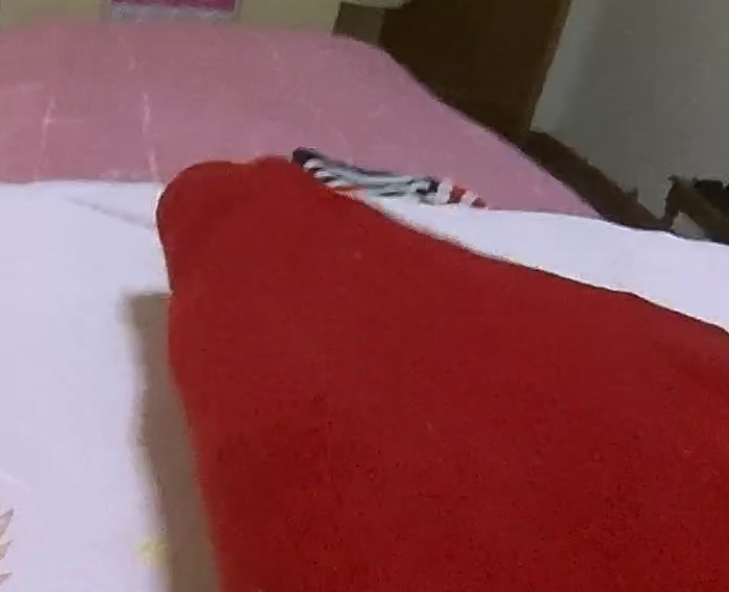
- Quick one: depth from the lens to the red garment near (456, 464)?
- Approximately 15.3 cm.
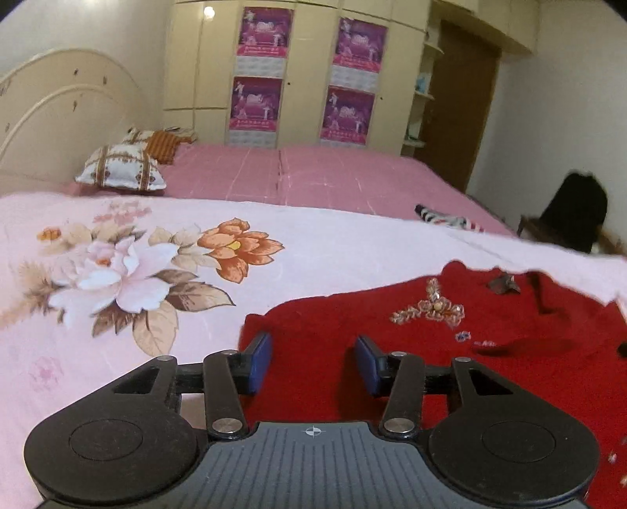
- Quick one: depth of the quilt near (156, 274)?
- Approximately 18.5 cm.
